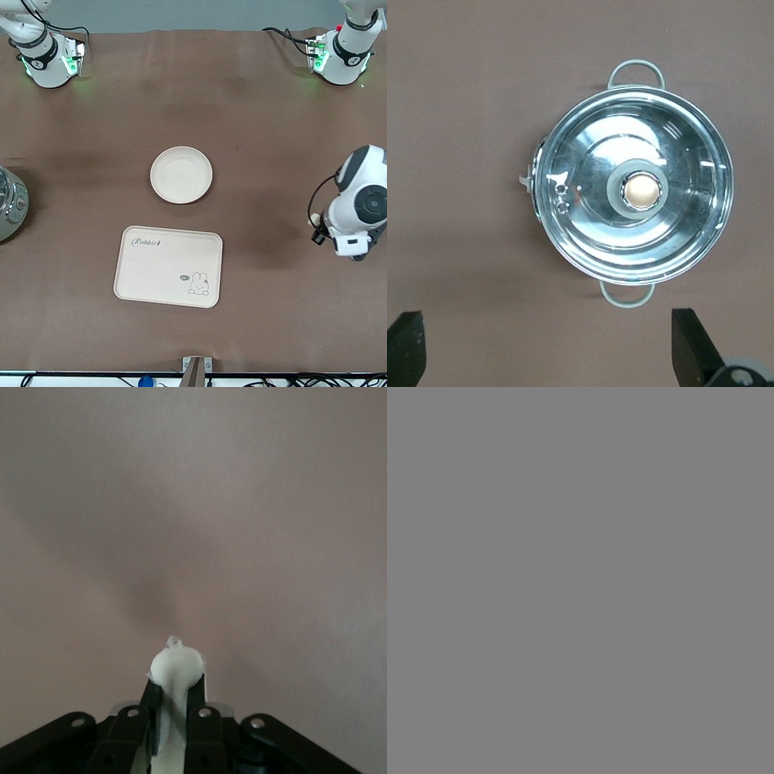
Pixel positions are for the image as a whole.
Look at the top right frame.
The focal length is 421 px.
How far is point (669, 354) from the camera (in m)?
0.647
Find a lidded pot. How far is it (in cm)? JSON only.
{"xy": [635, 191], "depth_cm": 45.7}
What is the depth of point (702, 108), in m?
0.638
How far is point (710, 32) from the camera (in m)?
0.634
